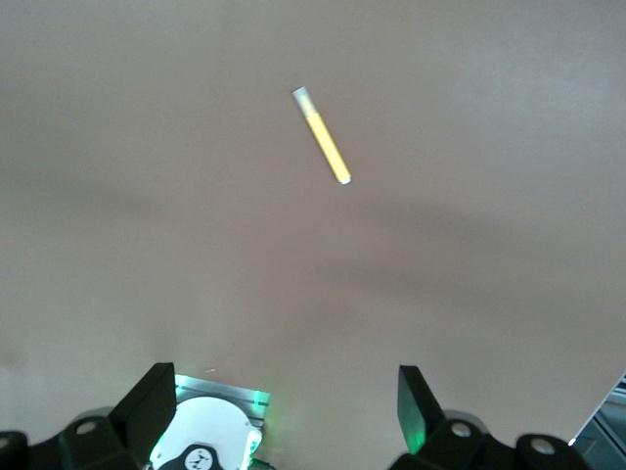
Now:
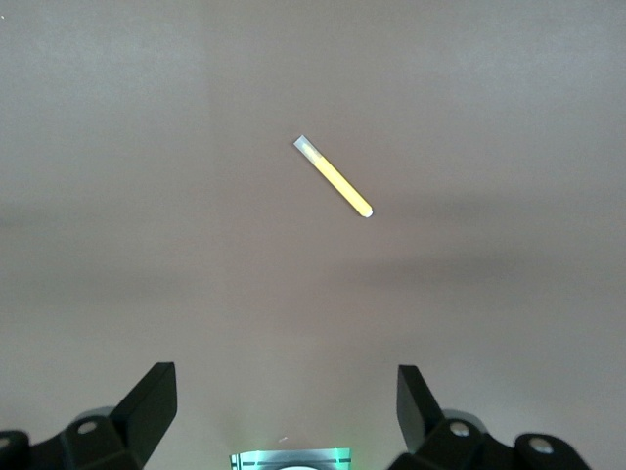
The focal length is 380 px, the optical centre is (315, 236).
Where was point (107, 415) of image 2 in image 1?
on the gripper
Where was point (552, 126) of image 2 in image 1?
[535, 148]
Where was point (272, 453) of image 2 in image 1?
[196, 381]
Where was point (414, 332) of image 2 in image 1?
[357, 303]
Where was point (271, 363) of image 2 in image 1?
[217, 298]
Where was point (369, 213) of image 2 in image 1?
[346, 181]
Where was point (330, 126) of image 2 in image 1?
[332, 86]
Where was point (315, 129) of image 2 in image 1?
[317, 84]
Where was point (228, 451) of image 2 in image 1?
hidden
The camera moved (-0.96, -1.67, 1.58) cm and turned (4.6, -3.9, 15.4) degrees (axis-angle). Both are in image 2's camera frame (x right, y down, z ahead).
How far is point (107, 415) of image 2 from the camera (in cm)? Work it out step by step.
Match in image 1: it moves with the camera, so can't triangulate
Estimated depth ≈ 11.3 cm
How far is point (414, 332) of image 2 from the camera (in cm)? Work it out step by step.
Match in image 1: (357, 303)
Lens distortion: small
Corrected for the turn = (357, 303) rotated by (-4.6, 3.9, -15.4) degrees = (405, 318)
Parallax in y = 318 - 332 = -14 px
Pixels from centre = 318 - 236 = 82 px
Depth = (focal length · move down - pixels from centre · move ahead) / parallax = (380 · (-1.67) - 82 · 1.58) / (-14) = (-634.6 - 129.56) / (-14) = -764.16 / (-14) = 54.6 cm
